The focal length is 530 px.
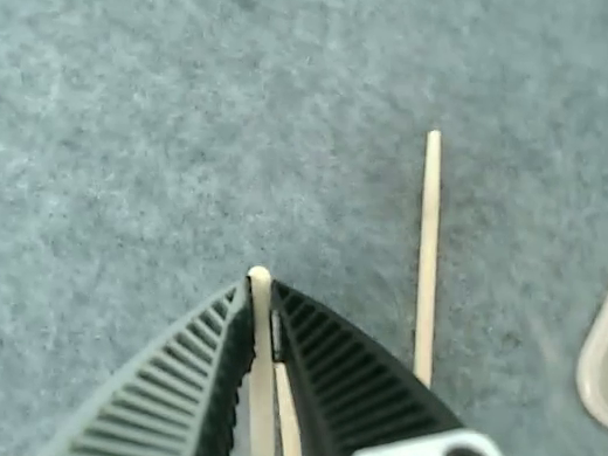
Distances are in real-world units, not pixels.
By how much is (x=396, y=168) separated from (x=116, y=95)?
0.102 meters

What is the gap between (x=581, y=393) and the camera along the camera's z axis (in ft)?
0.618

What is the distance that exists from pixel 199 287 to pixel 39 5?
0.112 metres

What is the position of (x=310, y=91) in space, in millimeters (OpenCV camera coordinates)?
(2, -51, 196)

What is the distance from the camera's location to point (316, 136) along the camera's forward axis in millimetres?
192

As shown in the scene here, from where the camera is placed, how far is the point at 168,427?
84mm

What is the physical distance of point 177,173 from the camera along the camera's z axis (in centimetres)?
17.8

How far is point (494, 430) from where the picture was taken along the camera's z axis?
18.0 centimetres

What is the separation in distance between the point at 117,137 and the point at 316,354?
0.113m

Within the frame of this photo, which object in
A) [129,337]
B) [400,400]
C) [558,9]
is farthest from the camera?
[558,9]

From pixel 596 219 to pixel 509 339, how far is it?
2.50 inches

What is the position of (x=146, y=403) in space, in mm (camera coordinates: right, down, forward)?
(-26, 29, 89)

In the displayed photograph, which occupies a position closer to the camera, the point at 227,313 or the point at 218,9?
the point at 227,313

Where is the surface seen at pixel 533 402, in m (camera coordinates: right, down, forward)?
(0.081, 0.062, 0.185)

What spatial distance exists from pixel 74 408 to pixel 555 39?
0.230 metres

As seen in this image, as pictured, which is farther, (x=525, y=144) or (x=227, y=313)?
(x=525, y=144)

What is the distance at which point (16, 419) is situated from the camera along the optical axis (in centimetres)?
15.3

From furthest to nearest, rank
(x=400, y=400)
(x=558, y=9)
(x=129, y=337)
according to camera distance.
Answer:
(x=558, y=9)
(x=129, y=337)
(x=400, y=400)

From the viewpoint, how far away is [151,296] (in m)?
0.167

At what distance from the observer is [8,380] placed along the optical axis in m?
0.155

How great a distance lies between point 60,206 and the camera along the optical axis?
0.555ft

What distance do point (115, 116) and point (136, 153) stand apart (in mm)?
15

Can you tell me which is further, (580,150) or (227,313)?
(580,150)
